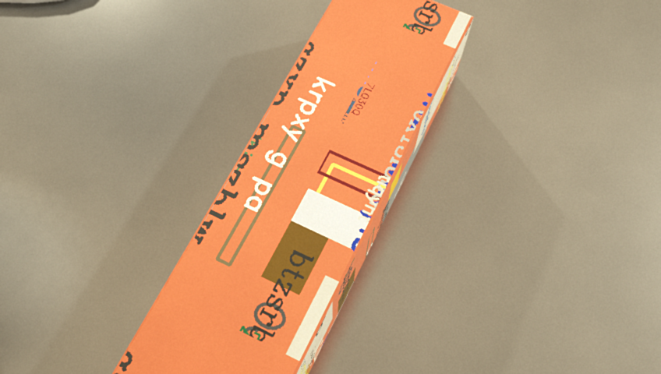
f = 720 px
[request] camera to the spot at pixel <324, 334> distance pls
Tell me briefly.
[reply] 235 mm, roughly.
[request] The spot at pixel <283, 344> and the spot at pixel <449, 223>: which is further from the camera? Answer in a sentence.
[reply] My answer is the spot at pixel <449, 223>.
[request] How far does the spot at pixel <349, 213> lie from the point of view of this shot? Tell me briefly.
[reply] Around 222 mm.
